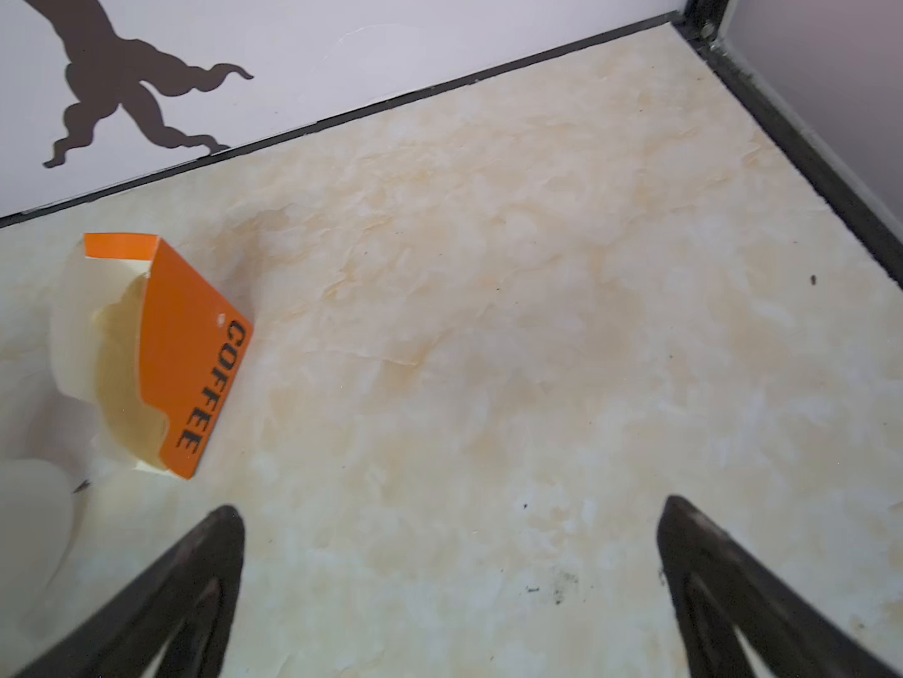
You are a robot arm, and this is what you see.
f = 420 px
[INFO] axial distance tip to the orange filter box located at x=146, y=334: 14.2 cm
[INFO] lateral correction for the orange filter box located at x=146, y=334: left
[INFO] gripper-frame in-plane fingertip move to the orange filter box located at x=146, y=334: 16.9 cm to the left; 4.5 cm down
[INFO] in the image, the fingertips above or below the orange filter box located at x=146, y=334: below
